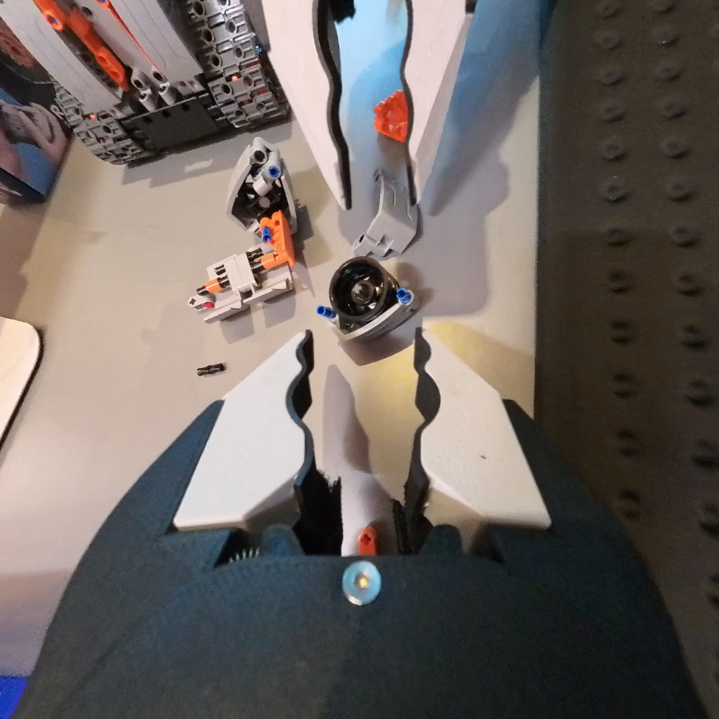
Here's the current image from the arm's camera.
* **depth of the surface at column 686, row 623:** 0.10 m
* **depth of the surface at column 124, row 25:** 0.18 m
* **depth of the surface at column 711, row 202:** 0.13 m
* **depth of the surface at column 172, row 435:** 0.19 m
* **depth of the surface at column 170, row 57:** 0.19 m
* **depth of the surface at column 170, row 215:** 0.24 m
